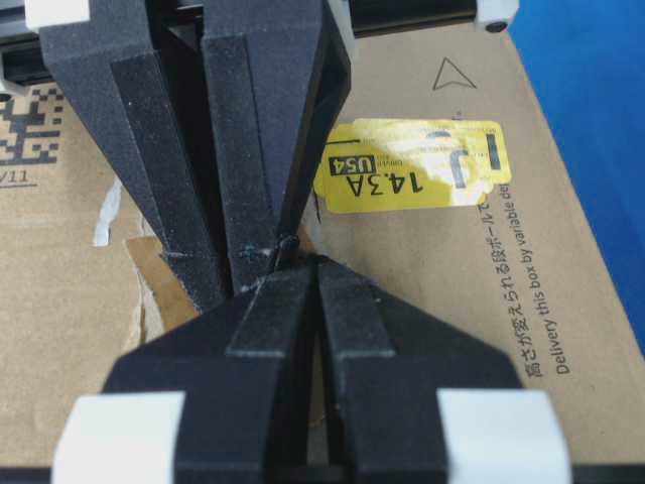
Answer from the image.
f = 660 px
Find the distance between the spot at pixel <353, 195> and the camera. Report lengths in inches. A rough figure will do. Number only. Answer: 7
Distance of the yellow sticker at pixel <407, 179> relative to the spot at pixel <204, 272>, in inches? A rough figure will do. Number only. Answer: 3
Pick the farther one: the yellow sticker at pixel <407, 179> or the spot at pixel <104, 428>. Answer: yellow sticker at pixel <407, 179>
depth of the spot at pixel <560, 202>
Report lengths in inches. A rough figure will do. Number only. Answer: 8
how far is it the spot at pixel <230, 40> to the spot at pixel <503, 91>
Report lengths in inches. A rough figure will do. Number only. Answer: 5
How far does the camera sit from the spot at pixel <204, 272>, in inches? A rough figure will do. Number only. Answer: 5
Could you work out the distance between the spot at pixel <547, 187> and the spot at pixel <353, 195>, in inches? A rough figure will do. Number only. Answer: 2
